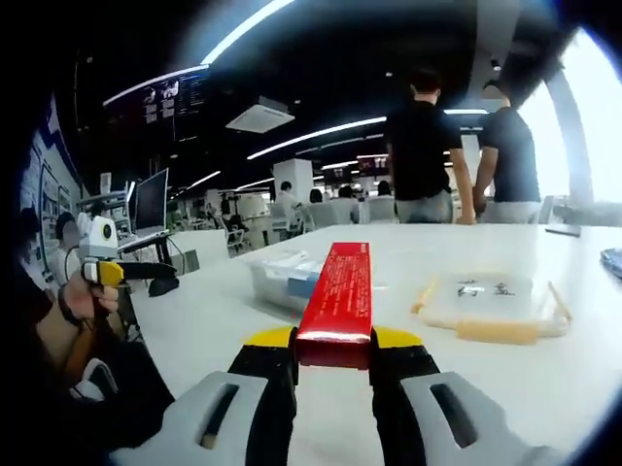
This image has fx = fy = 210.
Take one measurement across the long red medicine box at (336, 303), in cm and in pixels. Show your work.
Physical span ≈ 3.8 cm
Edges: (309, 301), (370, 306)
Span in pixels = sqrt((370 - 309)^2 + (306 - 301)^2) = 61 px
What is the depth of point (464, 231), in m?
0.735
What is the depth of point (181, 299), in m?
0.349
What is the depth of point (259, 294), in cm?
35.6
